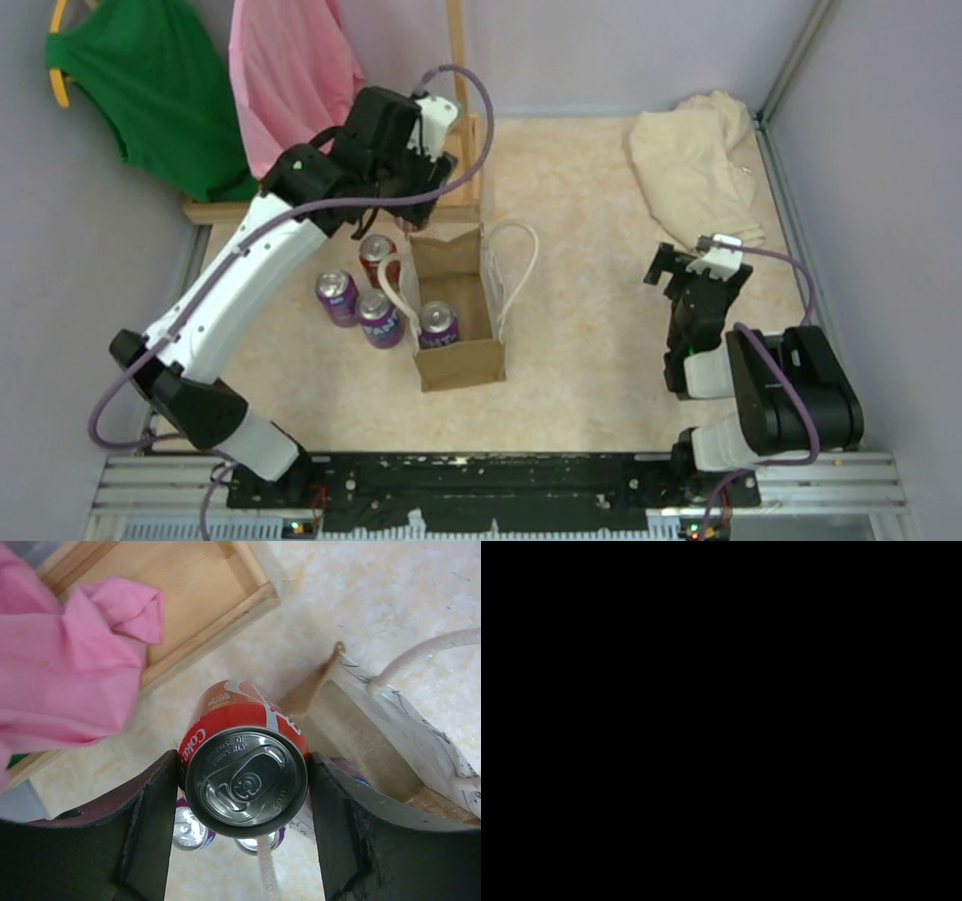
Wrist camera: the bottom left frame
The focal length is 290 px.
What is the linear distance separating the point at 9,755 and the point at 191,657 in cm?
24.9

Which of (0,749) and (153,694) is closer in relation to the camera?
(0,749)

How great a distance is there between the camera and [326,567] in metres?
0.39

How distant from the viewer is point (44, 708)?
0.35m

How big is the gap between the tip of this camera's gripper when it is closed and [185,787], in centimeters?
3.5

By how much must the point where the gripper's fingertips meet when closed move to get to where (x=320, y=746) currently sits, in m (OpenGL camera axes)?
(0.106, -0.016, -0.263)

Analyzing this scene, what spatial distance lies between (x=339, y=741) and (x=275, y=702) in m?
0.10

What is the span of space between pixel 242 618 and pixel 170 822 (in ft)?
1.04

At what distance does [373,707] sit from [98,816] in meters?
0.34

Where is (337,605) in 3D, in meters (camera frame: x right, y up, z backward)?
(0.127, 0.158, -0.395)

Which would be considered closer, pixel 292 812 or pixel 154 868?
pixel 154 868

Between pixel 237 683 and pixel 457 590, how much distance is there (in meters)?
0.36

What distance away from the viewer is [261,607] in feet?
1.26

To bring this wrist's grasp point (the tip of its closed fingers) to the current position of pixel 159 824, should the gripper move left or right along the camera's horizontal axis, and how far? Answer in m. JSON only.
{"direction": "left", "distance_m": 0.032}

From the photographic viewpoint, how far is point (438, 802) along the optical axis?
31.8 centimetres

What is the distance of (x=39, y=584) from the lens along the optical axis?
0.41 metres

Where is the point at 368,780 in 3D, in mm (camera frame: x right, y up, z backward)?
(171, -81, -401)

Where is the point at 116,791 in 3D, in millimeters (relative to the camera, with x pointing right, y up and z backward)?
(-42, -23, -95)

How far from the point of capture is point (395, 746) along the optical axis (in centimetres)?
38.8

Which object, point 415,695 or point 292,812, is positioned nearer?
point 292,812

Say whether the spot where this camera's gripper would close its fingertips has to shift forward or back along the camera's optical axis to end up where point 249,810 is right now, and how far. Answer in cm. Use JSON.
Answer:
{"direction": "back", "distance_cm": 1.9}

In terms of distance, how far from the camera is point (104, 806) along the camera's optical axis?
3.18 inches

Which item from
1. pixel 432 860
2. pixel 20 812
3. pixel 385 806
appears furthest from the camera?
pixel 20 812

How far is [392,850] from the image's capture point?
0.202 feet

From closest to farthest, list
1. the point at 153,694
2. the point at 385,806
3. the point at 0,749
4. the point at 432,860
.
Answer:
1. the point at 432,860
2. the point at 385,806
3. the point at 0,749
4. the point at 153,694

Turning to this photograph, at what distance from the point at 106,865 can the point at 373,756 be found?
15.42 inches

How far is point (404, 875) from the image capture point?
60 mm
